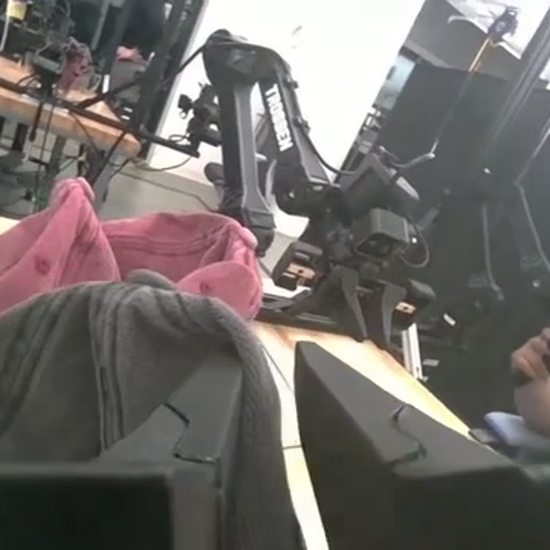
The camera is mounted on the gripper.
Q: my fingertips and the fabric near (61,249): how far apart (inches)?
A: roughly 7.2 in
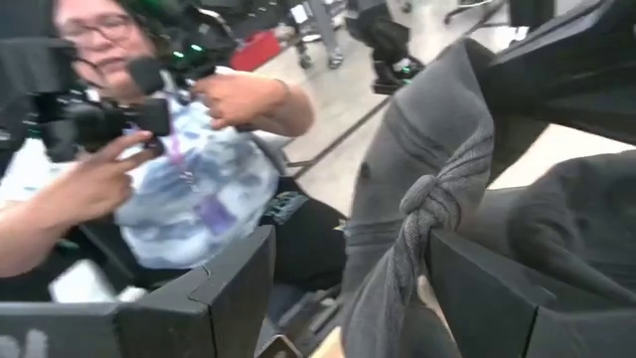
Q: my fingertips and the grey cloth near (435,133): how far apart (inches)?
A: roughly 2.1 in
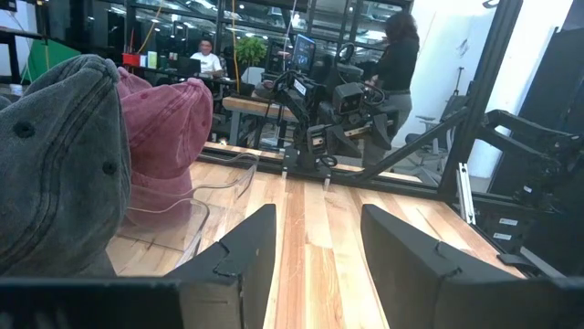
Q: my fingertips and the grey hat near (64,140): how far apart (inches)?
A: roughly 7.4 in
